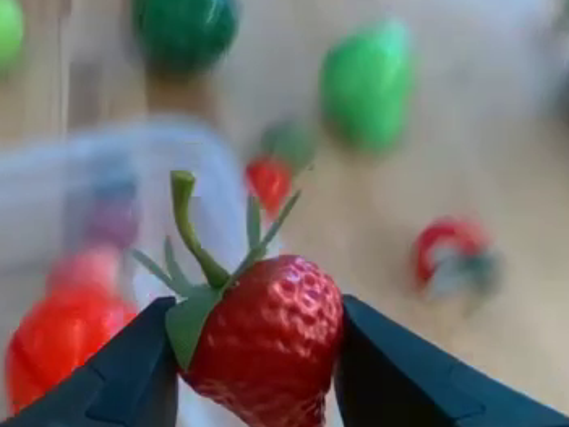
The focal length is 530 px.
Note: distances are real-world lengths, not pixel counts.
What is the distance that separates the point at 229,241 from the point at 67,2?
21.3cm

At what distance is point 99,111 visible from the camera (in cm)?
29.1

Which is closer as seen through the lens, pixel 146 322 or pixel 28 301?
pixel 146 322

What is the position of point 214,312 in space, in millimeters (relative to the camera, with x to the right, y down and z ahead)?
(-12, 17, 89)

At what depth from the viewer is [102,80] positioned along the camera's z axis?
306 millimetres

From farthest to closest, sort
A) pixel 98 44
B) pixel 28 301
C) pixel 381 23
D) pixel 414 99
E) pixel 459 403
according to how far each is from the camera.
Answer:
pixel 381 23, pixel 414 99, pixel 98 44, pixel 28 301, pixel 459 403

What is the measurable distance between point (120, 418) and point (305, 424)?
0.143ft

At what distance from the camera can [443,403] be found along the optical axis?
2.64 inches

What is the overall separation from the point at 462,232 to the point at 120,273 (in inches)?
6.30

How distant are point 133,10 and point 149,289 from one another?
0.160 m

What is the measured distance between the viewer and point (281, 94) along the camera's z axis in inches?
12.86

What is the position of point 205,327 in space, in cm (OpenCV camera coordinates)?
(-1.4, 1.9, 8.7)

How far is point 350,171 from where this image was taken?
0.986 feet

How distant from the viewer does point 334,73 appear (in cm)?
29.5

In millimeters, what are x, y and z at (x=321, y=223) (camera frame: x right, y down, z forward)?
(18, 5, 277)

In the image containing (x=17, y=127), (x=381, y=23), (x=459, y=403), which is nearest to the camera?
(x=459, y=403)

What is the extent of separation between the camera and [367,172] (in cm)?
30.2

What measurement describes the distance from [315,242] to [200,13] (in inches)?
5.40

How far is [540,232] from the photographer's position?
301 mm

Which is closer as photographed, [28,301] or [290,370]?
[290,370]

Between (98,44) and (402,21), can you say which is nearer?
(98,44)

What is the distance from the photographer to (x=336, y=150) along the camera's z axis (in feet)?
1.009
